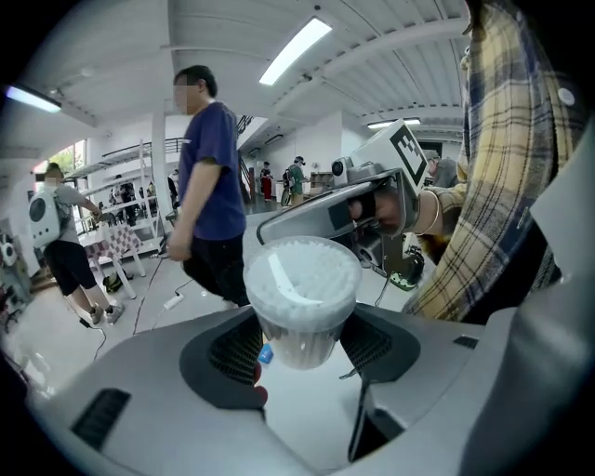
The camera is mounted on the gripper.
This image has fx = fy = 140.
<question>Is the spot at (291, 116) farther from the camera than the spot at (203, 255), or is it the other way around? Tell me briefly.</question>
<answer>The spot at (291, 116), by depth.</answer>
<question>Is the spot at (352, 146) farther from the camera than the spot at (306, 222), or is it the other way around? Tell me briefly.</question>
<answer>The spot at (352, 146), by depth.</answer>
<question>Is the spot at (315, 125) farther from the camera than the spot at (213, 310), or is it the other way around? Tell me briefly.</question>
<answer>The spot at (315, 125), by depth.</answer>
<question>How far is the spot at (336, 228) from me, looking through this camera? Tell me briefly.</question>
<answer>That's 10.9 cm.</answer>
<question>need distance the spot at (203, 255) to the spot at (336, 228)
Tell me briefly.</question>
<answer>Estimated: 78.4 cm.</answer>
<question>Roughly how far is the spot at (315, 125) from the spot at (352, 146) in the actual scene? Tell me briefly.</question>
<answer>That's roughly 120.6 cm.</answer>
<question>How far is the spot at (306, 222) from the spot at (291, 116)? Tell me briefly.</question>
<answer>It comes to 410.6 cm.</answer>
